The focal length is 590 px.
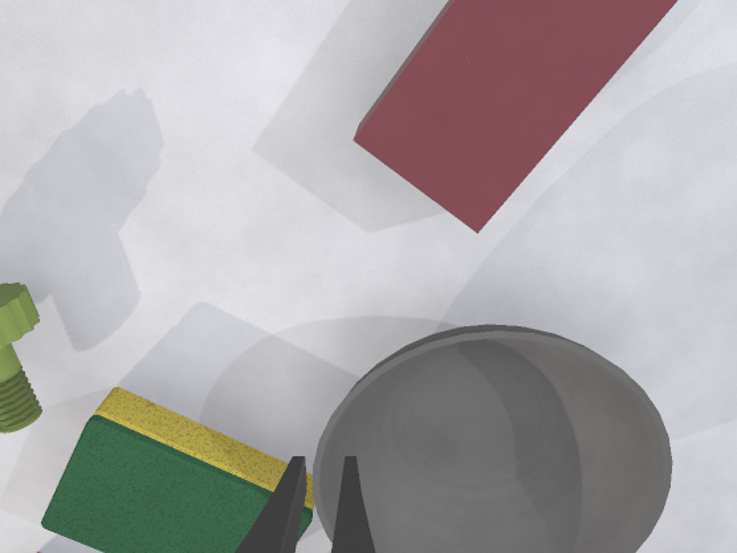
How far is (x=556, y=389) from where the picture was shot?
28.1 centimetres

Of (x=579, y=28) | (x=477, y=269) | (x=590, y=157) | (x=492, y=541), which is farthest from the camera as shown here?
(x=492, y=541)

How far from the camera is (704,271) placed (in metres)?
0.262

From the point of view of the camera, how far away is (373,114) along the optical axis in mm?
207

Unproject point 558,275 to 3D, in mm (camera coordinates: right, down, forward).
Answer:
(86, -1, 266)

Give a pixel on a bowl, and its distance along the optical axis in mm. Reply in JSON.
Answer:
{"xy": [499, 459], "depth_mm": 302}

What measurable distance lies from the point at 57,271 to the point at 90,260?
0.67 inches

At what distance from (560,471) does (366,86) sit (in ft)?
0.673

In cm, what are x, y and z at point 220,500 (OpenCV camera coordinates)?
(-7.0, 10.6, 28.7)

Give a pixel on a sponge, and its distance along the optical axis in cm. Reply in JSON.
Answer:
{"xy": [163, 490], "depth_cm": 28.5}

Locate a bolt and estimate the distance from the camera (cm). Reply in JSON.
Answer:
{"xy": [0, 370], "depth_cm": 26.2}

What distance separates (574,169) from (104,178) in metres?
0.200

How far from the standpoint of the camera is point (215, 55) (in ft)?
0.772

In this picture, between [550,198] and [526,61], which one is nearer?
[526,61]

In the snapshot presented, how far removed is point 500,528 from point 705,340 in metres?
0.136

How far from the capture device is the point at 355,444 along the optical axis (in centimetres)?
28.0

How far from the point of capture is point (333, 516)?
0.871 feet

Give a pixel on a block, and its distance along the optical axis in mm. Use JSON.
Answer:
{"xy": [510, 69], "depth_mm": 199}

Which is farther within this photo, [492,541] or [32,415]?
[492,541]

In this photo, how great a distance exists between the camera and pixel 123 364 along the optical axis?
293 mm

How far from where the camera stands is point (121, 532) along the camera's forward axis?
297mm
